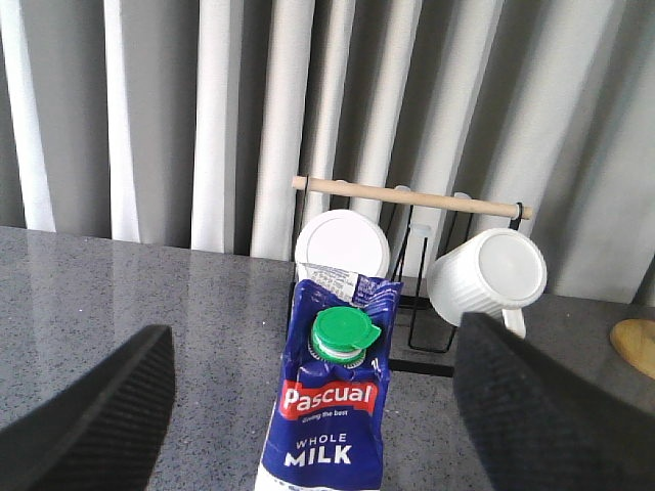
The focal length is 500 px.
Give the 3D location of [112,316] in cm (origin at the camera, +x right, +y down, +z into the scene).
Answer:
(-23.1, 10.0, 54.0)

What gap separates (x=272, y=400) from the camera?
18.21 inches

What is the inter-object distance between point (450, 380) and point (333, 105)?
332 mm

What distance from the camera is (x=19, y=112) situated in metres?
0.609

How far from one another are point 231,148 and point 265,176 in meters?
0.054

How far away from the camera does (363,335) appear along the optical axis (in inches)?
10.03

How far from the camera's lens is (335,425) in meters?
0.263

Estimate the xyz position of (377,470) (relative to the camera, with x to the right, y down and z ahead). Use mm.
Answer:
(26, 132, 270)

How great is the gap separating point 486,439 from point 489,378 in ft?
0.039

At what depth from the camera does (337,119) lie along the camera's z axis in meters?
0.603

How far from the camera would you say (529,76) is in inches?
23.13

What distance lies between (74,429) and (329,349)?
190 mm

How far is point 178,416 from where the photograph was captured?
0.432 metres

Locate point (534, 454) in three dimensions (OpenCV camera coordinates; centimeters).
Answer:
(3.2, 3.6, 7.9)

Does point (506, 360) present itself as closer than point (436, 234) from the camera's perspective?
Yes

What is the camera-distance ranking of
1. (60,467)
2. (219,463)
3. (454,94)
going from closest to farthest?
(60,467) → (219,463) → (454,94)

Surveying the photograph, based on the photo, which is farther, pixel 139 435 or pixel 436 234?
pixel 436 234

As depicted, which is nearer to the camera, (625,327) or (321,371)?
(321,371)

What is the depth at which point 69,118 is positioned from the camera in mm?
628

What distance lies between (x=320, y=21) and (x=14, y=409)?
1.568ft

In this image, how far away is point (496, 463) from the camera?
9.2 centimetres

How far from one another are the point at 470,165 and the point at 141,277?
1.445ft

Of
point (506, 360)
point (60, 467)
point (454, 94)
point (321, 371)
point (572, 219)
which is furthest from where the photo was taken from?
point (572, 219)
